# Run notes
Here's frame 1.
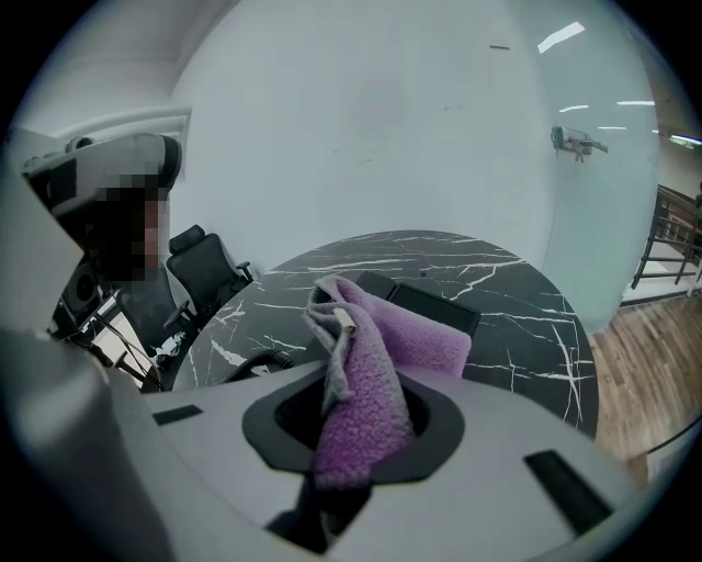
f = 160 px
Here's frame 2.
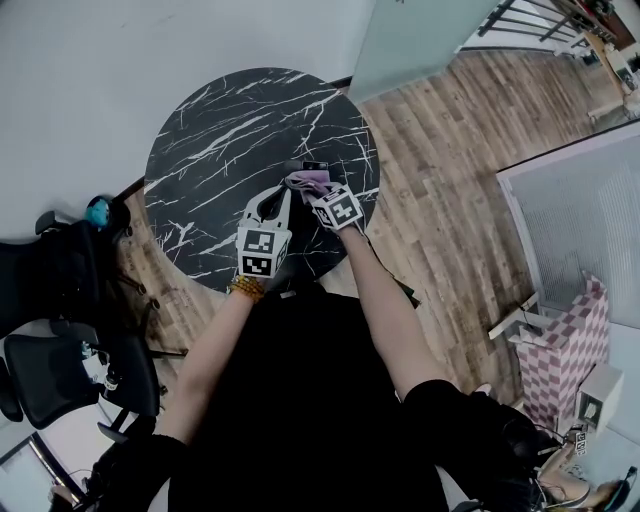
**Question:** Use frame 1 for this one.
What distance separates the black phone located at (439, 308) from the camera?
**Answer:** Approx. 11.4 centimeters.

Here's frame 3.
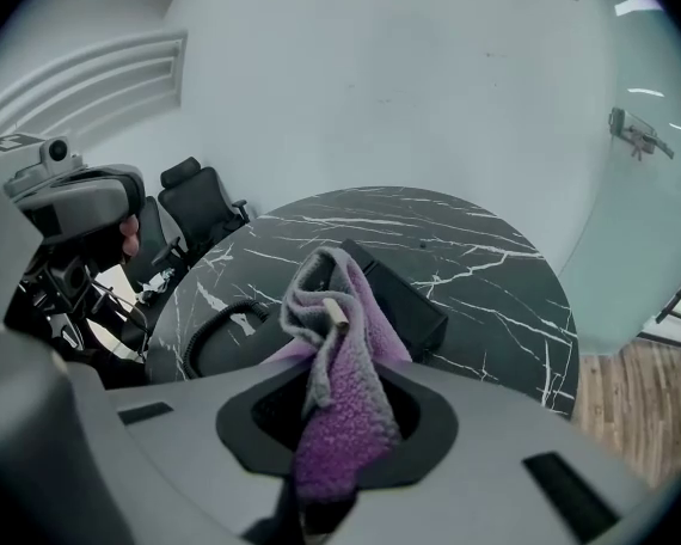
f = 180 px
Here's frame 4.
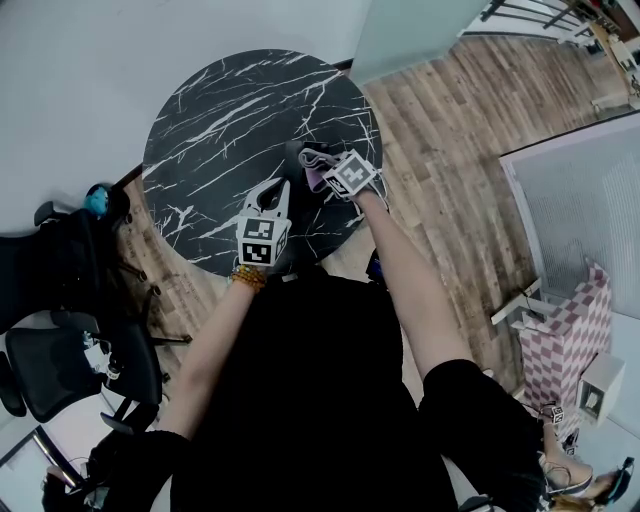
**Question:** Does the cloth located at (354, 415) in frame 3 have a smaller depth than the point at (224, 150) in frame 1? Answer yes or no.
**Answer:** Yes.

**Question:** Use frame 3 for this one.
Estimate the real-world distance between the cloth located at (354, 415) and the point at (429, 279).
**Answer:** Approx. 22.8 centimeters.

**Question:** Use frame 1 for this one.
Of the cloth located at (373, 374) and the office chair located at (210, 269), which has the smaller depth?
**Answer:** The cloth.

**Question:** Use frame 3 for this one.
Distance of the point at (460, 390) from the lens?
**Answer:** Approx. 5.8 centimeters.

